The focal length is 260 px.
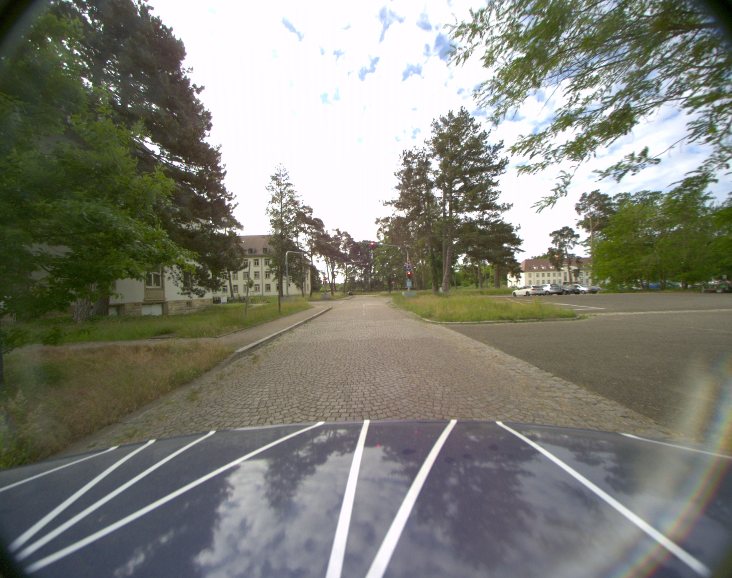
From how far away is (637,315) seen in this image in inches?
511

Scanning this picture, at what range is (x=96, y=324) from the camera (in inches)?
462

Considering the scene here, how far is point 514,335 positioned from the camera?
8480 mm

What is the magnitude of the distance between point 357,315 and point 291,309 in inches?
231

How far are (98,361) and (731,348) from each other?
14.5 meters

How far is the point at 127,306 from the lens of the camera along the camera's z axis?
19485mm

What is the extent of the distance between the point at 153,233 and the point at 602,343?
11816 millimetres

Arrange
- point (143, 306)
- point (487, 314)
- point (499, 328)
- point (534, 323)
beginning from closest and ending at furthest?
point (499, 328) < point (534, 323) < point (487, 314) < point (143, 306)

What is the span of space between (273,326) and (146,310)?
17193mm

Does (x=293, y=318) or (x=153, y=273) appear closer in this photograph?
(x=153, y=273)

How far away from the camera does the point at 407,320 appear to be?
1406 cm

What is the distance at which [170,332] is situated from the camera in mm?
9170

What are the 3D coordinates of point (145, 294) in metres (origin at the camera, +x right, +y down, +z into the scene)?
(-18.20, 0.23, 21.05)

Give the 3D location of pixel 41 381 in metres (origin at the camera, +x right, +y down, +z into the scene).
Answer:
(-5.77, 1.59, 4.56)

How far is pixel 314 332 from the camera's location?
34.8 feet

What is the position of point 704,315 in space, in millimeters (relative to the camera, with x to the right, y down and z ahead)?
(14876, 1066, 11344)

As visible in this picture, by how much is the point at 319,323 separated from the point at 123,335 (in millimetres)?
7664

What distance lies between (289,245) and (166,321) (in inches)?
1360

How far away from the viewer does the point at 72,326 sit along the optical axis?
37.0 feet

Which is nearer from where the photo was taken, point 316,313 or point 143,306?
point 316,313

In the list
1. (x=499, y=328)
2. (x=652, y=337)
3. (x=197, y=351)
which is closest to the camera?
(x=197, y=351)

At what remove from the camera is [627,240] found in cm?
2842

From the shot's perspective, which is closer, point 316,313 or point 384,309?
point 316,313
